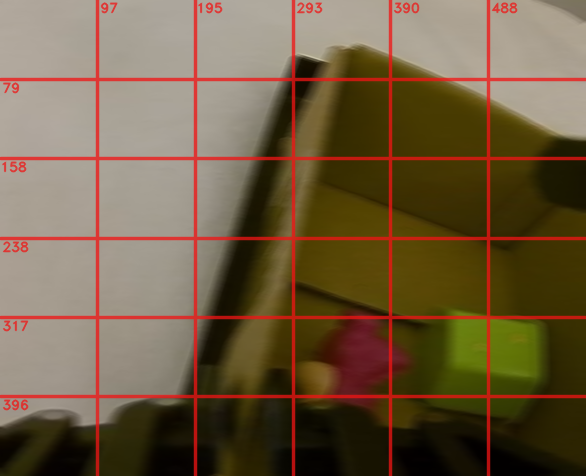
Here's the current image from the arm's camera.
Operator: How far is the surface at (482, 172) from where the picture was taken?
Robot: approx. 0.263 m
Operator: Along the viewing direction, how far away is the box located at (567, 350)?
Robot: approx. 0.219 m
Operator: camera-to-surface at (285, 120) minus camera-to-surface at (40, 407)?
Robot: approx. 0.115 m
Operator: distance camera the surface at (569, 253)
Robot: approx. 0.239 m
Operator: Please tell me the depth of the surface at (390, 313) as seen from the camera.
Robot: approx. 0.258 m
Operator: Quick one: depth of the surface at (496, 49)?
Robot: approx. 0.474 m
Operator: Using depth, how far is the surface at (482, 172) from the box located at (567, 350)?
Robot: approx. 0.102 m
